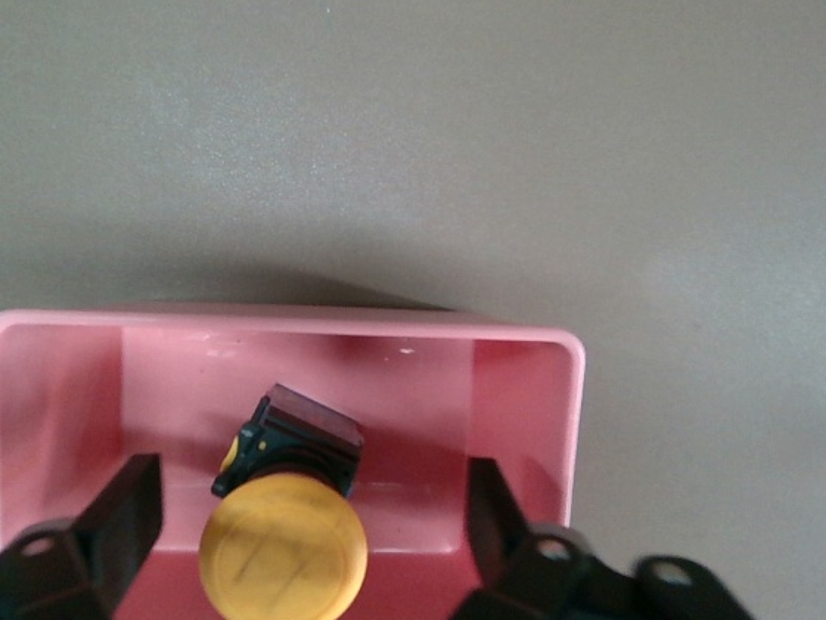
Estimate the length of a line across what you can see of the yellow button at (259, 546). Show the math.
Physical size ≈ 3.8 cm
Edge pixels: (201, 546), (366, 546)
Size in the image = 366 - 201 = 165 px
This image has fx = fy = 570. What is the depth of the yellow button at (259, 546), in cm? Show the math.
Distance = focal length × physical size / size in the image = 570 × 3.8 / 165 = 13.1 cm
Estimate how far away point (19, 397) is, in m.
0.141
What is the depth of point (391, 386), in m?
0.211
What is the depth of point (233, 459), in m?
0.166
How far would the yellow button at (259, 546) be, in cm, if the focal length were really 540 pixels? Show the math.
Distance = focal length × physical size / size in the image = 540 × 3.8 / 165 = 12.4 cm
